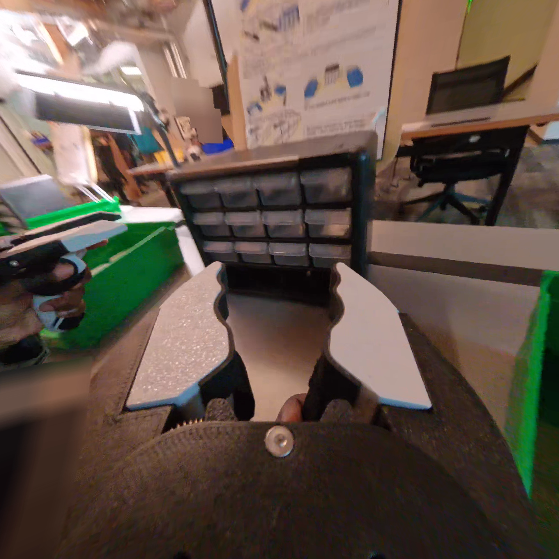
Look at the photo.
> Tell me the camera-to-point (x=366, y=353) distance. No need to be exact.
3 inches
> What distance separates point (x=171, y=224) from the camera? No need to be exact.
21 inches
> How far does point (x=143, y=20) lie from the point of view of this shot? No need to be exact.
165 inches
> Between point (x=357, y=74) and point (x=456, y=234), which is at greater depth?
Point (x=456, y=234)
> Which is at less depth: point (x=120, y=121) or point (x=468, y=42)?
Point (x=120, y=121)
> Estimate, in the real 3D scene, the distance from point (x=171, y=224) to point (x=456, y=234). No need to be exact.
24 inches
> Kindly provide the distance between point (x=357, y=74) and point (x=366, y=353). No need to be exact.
18 inches
